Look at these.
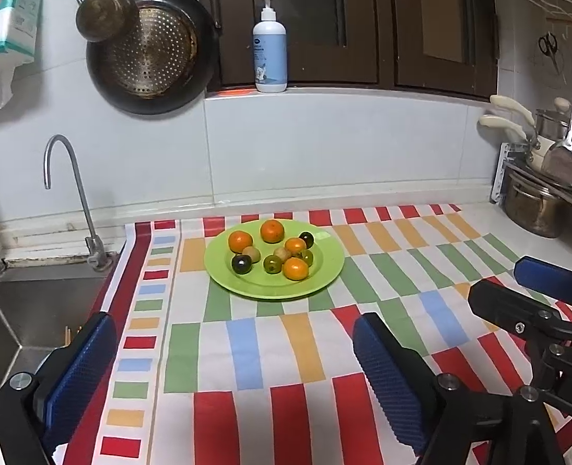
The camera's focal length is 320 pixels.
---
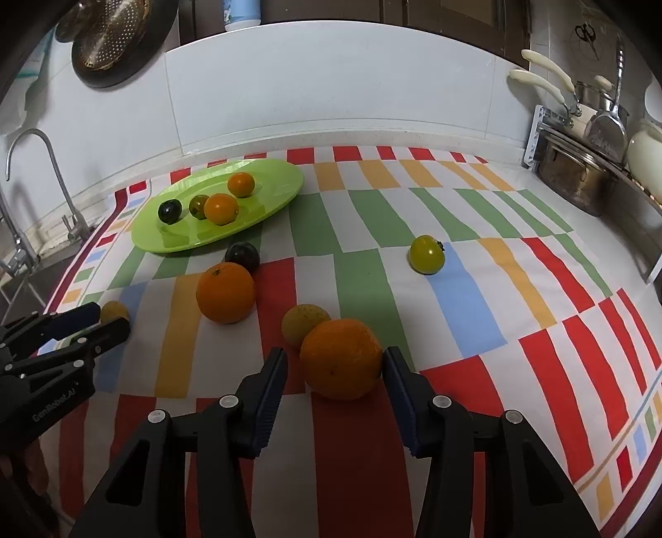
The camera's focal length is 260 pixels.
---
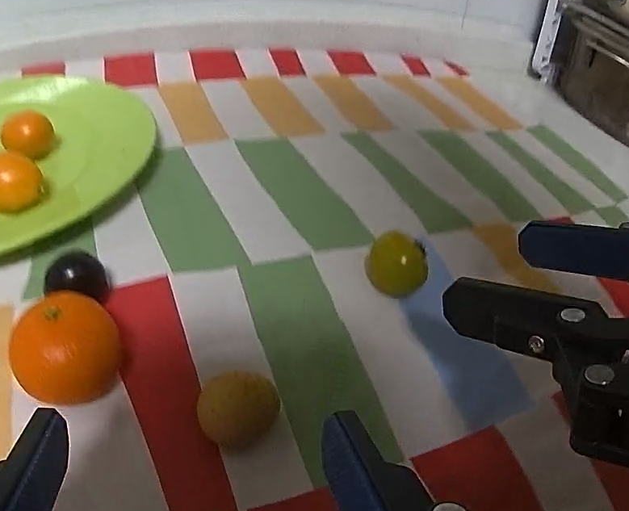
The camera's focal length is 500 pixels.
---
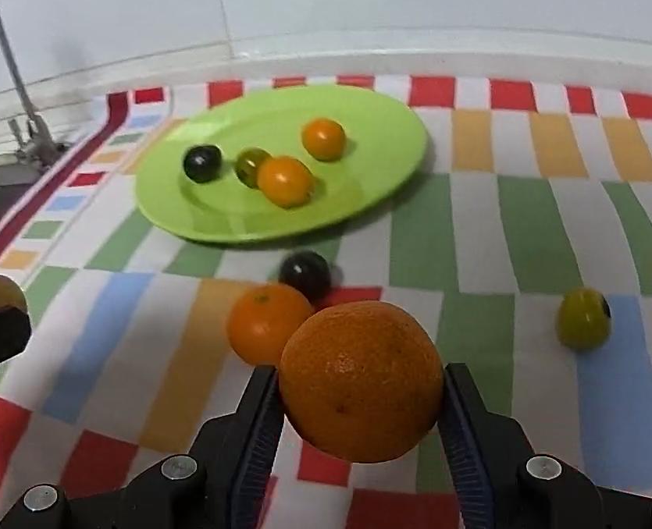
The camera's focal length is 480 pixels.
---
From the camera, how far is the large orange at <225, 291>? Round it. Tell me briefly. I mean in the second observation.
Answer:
It's about 6 inches away.
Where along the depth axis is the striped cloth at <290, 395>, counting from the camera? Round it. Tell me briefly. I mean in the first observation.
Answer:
12 inches.
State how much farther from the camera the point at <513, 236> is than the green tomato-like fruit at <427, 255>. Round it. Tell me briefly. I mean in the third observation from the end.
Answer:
2 inches behind.
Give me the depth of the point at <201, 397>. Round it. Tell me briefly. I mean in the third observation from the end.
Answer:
Close to 5 inches.
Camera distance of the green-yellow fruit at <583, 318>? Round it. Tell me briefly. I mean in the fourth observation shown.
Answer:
Approximately 7 inches.
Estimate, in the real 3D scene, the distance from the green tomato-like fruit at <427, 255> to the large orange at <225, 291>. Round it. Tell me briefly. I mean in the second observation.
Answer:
Straight line: 5 inches.
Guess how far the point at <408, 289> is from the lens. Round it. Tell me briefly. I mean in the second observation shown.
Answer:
About 7 inches from the camera.
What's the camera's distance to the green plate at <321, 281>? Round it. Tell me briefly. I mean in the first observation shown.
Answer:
Approximately 18 inches.
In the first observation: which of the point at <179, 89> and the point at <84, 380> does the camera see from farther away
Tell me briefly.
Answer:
Looks like the point at <179, 89>.
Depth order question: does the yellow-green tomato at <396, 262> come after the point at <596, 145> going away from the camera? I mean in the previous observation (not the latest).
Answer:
No
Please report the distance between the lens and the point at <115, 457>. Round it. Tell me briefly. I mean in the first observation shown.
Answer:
Depth: 8 inches.
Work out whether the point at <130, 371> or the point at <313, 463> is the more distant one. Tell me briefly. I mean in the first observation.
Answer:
Probably the point at <130, 371>.
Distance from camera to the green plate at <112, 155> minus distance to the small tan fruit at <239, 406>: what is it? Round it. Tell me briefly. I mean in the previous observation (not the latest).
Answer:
It's 4 inches deeper.
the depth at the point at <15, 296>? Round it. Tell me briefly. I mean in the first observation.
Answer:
I'd say 17 inches.
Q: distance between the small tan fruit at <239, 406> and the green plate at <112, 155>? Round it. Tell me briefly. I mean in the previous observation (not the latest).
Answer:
Around 7 inches.
